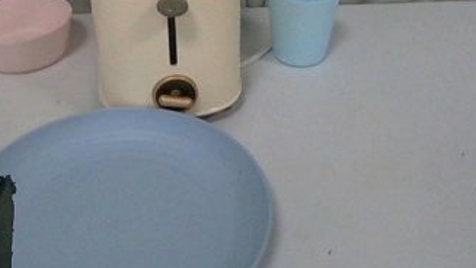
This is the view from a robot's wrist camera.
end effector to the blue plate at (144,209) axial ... 9.8 in
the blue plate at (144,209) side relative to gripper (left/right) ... left
